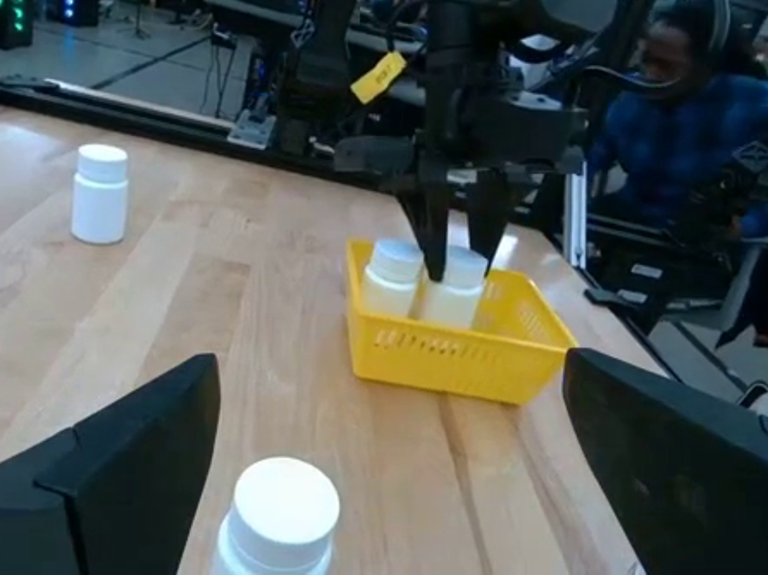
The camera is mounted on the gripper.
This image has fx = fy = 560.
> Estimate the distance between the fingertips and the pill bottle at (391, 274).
269 millimeters
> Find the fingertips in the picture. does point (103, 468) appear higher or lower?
lower
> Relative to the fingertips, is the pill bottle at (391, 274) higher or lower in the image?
higher
